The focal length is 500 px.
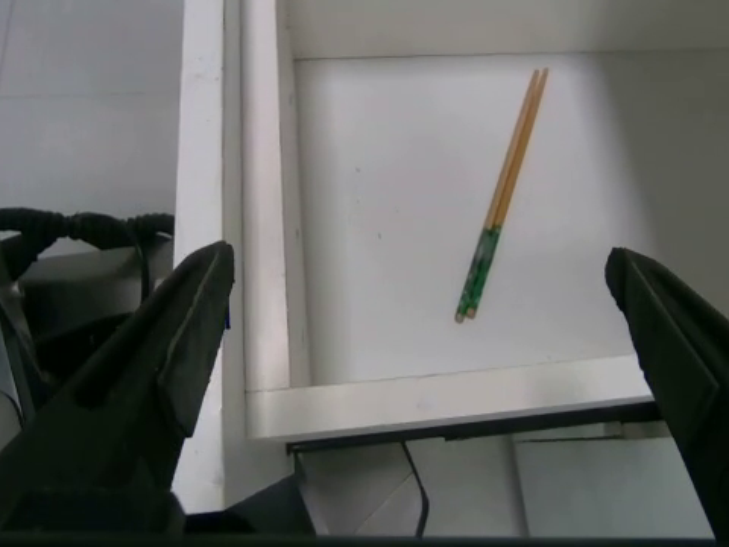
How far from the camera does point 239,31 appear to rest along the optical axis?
0.833 feet

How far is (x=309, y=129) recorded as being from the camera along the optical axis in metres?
0.40

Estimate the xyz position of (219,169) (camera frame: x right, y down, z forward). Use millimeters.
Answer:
(-57, -41, 199)

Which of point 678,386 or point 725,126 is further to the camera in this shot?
point 725,126

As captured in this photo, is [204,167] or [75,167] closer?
[204,167]

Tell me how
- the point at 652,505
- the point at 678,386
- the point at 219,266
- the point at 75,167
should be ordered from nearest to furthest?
1. the point at 678,386
2. the point at 219,266
3. the point at 652,505
4. the point at 75,167

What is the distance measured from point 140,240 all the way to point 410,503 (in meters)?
0.39

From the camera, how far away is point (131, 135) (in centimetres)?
82.5

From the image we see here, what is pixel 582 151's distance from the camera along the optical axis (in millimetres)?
392

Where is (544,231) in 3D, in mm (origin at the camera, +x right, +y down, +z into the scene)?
(136, -32, 366)

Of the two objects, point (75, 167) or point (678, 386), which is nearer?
point (678, 386)

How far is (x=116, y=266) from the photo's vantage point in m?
0.53

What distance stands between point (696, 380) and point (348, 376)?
26.4 cm

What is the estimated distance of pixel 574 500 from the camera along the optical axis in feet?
1.41

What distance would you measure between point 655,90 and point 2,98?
0.98 m

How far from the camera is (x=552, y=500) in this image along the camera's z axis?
47.8 cm

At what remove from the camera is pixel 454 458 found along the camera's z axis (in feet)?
2.21

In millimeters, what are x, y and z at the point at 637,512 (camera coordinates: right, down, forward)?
(191, 168, 335)

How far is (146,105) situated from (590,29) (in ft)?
2.36

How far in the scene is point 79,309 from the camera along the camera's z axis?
513 mm

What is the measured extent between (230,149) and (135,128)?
720 millimetres

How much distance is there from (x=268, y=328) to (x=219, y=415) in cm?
5.0

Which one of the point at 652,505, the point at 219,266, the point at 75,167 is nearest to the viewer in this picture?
the point at 219,266
